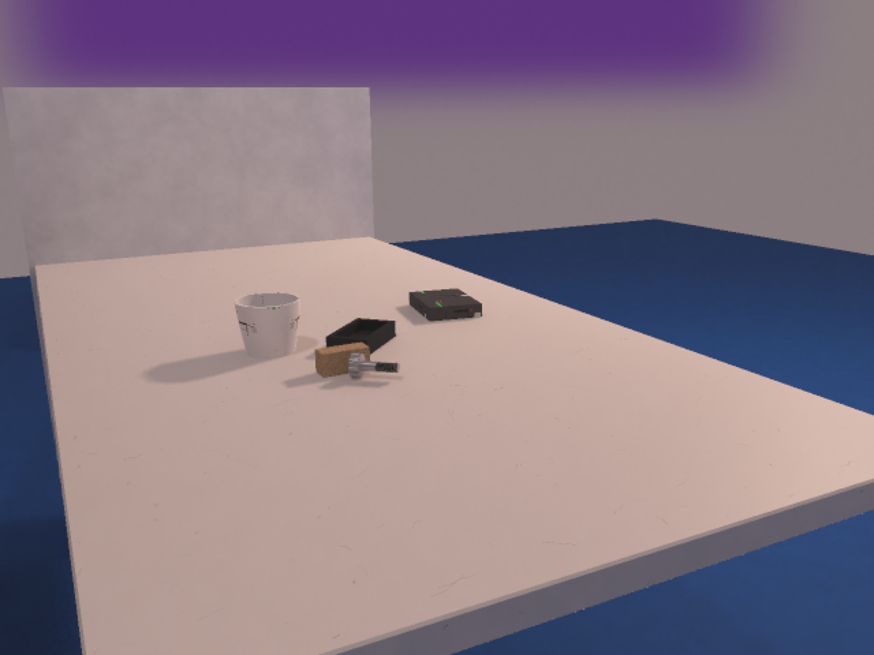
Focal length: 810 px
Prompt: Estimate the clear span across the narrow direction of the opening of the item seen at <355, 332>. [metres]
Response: 0.04 meters

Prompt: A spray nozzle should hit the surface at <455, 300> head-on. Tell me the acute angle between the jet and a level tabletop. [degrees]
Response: 88 deg

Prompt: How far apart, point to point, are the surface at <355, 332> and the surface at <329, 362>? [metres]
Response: 0.16 meters

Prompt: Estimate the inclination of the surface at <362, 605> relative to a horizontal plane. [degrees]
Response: 0 deg

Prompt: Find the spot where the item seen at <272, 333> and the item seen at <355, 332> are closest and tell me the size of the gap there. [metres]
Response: 0.04 meters

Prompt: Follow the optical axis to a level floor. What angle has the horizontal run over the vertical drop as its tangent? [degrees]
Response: 75 deg

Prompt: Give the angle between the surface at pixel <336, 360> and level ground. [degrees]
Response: 90 deg

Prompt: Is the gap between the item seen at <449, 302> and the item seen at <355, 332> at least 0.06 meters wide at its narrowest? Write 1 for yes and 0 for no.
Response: 1

